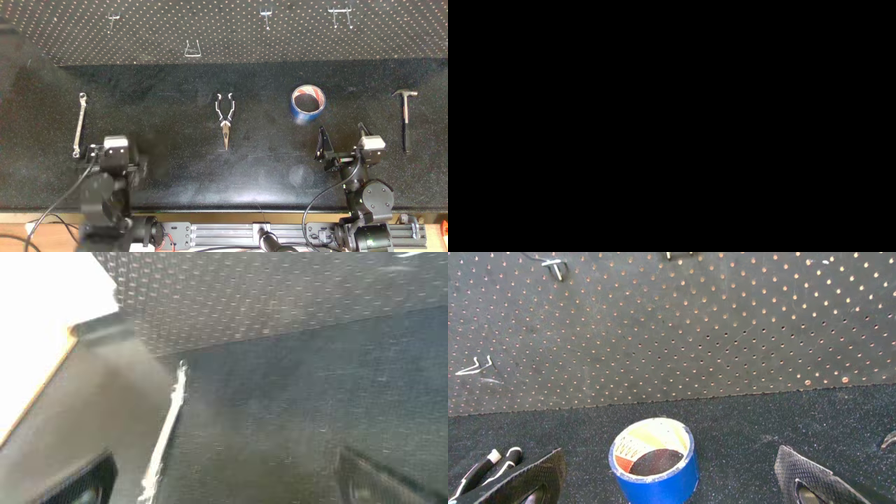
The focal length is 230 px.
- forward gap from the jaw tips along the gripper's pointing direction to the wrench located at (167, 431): 20.1 centimeters.
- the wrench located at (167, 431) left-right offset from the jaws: Left by 9.4 centimeters.
